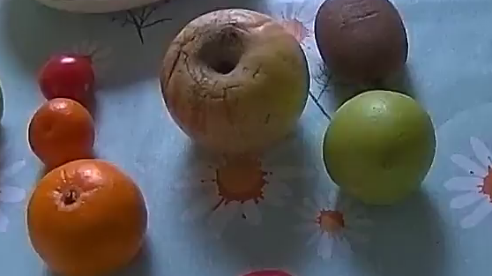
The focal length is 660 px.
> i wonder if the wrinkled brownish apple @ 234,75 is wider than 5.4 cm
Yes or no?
Yes
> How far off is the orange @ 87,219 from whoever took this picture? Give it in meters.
0.277 m, roughly.
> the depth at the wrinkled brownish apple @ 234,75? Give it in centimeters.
It's 30.0 cm away.
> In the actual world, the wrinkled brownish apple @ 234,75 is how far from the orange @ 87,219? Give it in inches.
It comes to 3.7 in.
